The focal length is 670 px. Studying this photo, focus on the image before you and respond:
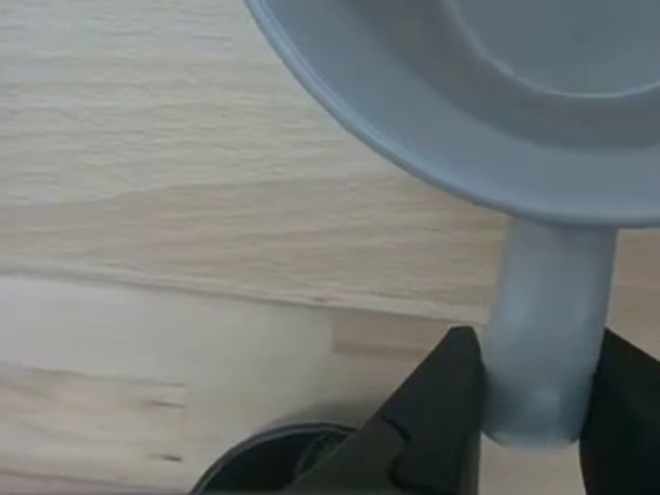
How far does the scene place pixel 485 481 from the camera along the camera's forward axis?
31.4cm

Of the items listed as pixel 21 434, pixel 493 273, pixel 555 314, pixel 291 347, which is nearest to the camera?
pixel 555 314

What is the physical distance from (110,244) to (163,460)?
197 mm

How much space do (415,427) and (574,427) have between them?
34 mm

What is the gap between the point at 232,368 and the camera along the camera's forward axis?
0.34 metres

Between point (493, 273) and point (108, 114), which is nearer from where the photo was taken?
point (493, 273)

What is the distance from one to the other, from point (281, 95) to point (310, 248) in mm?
39

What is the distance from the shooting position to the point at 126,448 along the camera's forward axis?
357mm

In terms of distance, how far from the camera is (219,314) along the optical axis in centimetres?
34.2

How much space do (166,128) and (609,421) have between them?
0.454ft

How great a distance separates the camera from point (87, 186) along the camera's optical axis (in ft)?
0.62

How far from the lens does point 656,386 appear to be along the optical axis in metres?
0.07

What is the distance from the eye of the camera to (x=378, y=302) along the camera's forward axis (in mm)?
173

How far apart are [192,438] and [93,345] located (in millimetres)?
68

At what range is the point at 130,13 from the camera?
18.2 cm

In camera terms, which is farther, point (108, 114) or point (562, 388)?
point (108, 114)

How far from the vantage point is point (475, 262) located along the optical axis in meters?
0.17

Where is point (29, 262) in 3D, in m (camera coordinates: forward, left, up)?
(0.194, 0.078, -0.004)

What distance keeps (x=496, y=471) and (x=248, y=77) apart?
0.741ft

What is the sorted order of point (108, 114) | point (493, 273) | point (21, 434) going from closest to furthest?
1. point (493, 273)
2. point (108, 114)
3. point (21, 434)

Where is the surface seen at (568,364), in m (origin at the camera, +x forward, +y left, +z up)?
(0.089, -0.033, -0.016)

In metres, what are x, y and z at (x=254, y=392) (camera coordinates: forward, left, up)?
(0.340, 0.035, -0.071)

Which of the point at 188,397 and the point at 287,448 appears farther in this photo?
the point at 188,397
